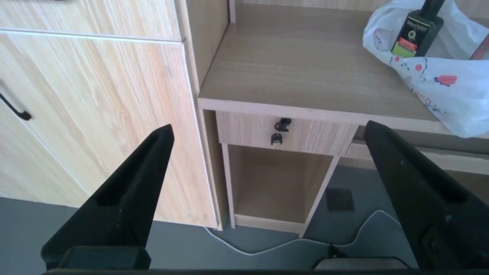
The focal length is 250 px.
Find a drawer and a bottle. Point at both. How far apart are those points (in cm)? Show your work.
Drawer: at (322, 137), depth ≈ 53.8 cm
Bottle: at (423, 24), depth ≈ 49.9 cm
Gap in the image plane ≈ 30.1 cm
Depth gap = 53.8 − 49.9 = 3.9 cm
Total distance = √(gap in the image plane² + depth gap²) = √(30.1² + 3.9²) = 30.4 cm
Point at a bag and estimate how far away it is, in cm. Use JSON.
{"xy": [445, 79], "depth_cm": 40.8}
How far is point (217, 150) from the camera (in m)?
0.681
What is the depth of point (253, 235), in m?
1.028
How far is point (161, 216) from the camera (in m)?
0.950
